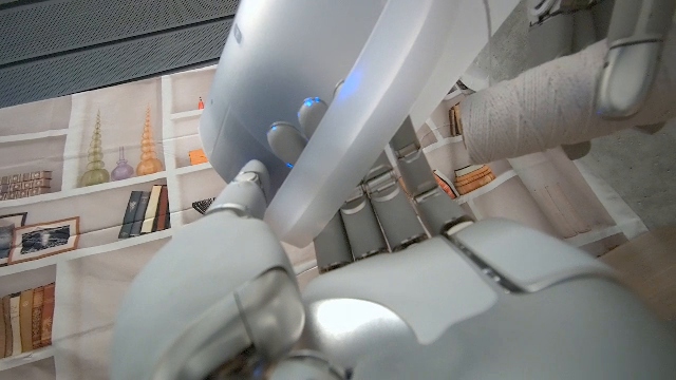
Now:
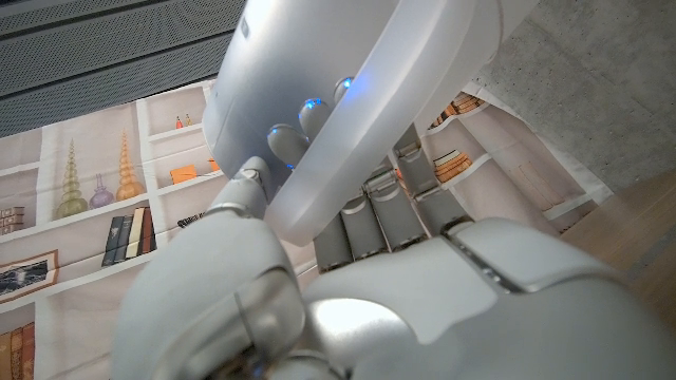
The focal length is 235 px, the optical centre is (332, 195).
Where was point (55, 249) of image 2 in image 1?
[77, 216]
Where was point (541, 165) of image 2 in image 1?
[570, 188]
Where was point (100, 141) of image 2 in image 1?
[125, 115]
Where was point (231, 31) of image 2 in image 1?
hidden
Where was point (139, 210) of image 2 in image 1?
[157, 187]
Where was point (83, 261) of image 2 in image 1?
[102, 230]
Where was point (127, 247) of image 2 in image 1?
[143, 222]
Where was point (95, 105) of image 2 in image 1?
[123, 73]
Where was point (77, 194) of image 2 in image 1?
[100, 165]
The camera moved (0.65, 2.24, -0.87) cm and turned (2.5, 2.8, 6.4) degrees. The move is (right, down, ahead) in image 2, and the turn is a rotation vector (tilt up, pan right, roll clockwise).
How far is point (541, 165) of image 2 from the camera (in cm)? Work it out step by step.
Same point in image 1: (570, 188)
Lens distortion: small
With the camera's turn undone = (570, 188) rotated by (-2.5, -2.8, -6.4) degrees = (546, 174)
Disparity in y = 174 - 165 = 9 px, too small to triangulate
Estimated depth ≈ 67.4 cm
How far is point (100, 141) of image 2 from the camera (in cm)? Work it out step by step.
Same point in image 1: (125, 115)
Lens distortion: small
With the camera's turn undone = (125, 115) rotated by (-2.5, -2.8, -6.4) degrees = (99, 148)
Disparity in y = 148 - 141 = 7 px, too small to triangulate
Estimated depth ≈ 59.6 cm
